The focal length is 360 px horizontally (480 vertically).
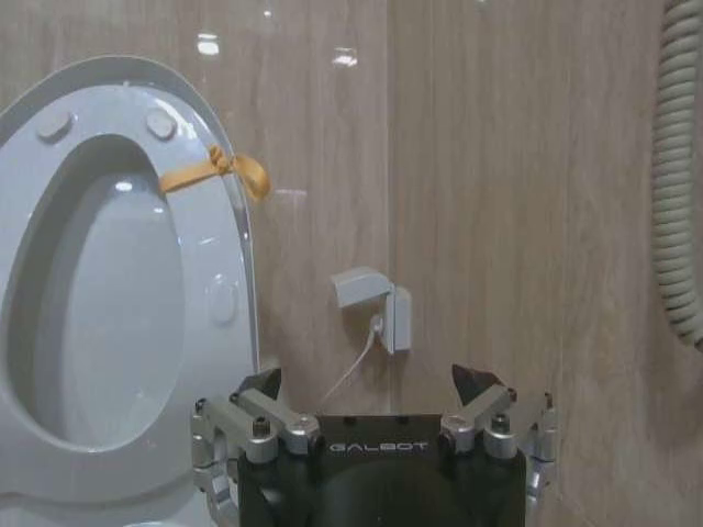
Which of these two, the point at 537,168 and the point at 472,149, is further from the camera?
the point at 472,149

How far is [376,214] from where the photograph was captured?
845 millimetres

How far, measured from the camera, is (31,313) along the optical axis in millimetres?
434

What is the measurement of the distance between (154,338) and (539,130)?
55.1 centimetres

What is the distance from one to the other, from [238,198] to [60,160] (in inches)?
9.14

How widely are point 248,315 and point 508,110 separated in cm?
40.1

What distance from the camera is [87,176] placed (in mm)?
482

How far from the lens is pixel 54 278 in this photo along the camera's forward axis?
1.501ft

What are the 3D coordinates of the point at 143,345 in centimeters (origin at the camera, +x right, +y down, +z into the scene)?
(-30.0, 8.1, 49.6)

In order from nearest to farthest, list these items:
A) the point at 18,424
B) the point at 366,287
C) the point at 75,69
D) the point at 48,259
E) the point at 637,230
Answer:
the point at 637,230, the point at 18,424, the point at 48,259, the point at 75,69, the point at 366,287

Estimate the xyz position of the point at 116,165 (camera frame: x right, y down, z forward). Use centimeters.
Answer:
(-34.2, -11.2, 50.2)

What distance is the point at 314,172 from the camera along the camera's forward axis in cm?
82.0

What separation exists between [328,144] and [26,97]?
0.522m

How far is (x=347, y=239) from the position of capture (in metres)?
0.832

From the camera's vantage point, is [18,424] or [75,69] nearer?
[18,424]

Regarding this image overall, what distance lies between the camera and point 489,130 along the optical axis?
526mm

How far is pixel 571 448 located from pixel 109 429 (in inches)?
22.72

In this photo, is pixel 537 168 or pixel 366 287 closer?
pixel 537 168

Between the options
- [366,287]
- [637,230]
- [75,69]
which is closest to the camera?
[637,230]

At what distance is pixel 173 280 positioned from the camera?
1.678 ft

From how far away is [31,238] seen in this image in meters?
0.439

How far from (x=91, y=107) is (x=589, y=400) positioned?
676 millimetres

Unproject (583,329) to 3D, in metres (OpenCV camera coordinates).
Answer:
(0.240, 0.048, 0.370)
